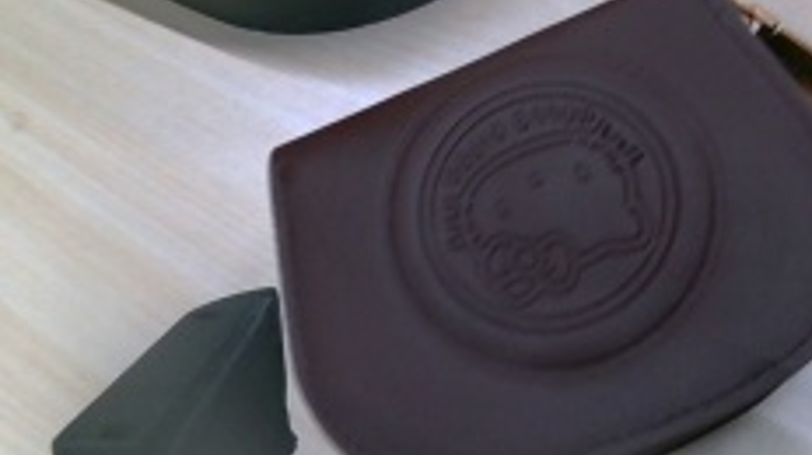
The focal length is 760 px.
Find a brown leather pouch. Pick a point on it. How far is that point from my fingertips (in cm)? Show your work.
Where the fingertips would meet: at (548, 330), depth ≈ 11.2 cm
Brown leather pouch: at (568, 225), depth ≈ 13.9 cm
Forward = object depth − fingertip depth = 13.9 − 11.2 = 2.7 cm
Right of the fingertips ≈ 0.6 cm
Down from the fingertips ≈ -1.8 cm
Straight-line distance = √(forward² + right² + down²) = √(2.7² + 0.6² + (-1.8)²) = 3.3 cm
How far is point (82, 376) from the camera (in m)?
0.190
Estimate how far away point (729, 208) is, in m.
0.134
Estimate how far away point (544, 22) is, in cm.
18.0
